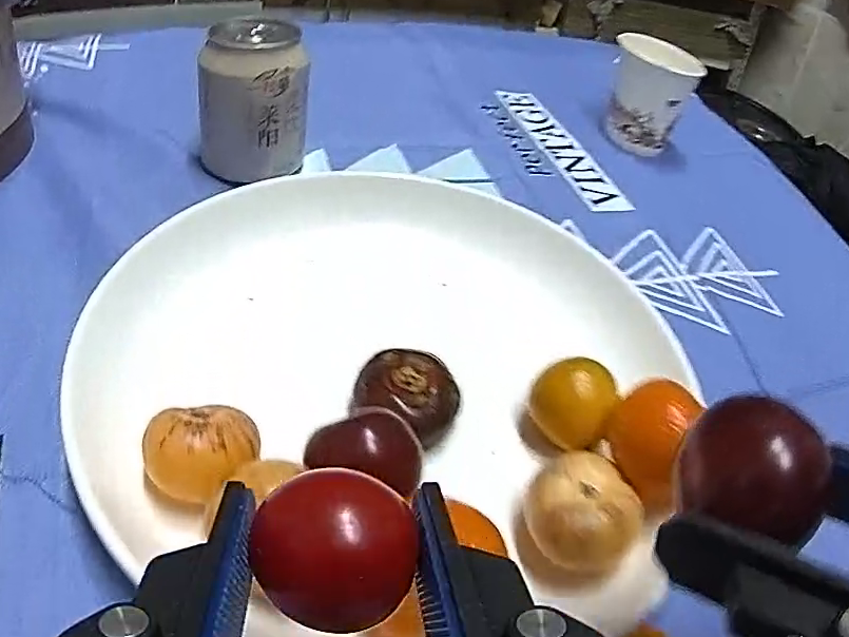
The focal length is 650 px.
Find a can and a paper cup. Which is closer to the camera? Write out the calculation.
Can: at (252, 64), depth ≈ 32.8 cm
Paper cup: at (656, 74), depth ≈ 41.2 cm
Compare the depths: 32.8 < 41.2
Closer: can
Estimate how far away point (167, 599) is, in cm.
8.6
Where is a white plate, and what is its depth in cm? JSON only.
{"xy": [257, 302], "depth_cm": 29.9}
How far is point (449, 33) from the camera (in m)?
0.596
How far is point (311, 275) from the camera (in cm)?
31.5
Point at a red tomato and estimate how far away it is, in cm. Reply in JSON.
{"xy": [333, 540], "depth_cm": 10.1}
